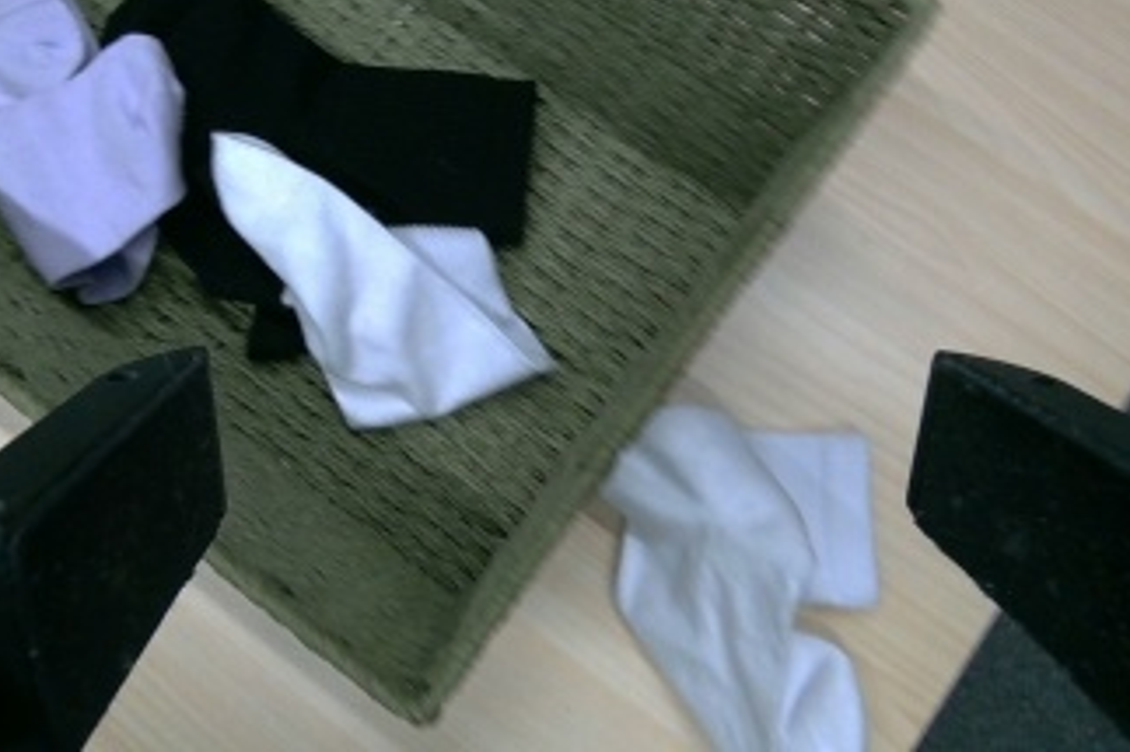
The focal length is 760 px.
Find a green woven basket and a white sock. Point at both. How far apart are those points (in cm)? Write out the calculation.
Green woven basket: at (708, 36), depth ≈ 31.2 cm
White sock: at (718, 561), depth ≈ 31.7 cm
Difference in the image plane ≈ 21.7 cm
Depth difference = 31.7 − 31.2 = 0.5 cm
Straight-line distance = √(difference in the image plane² + depth difference²) = √(21.7² + 0.5²) = 21.7 cm
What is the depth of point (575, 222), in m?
0.337
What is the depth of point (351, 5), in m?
0.358
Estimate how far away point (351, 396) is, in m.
0.316
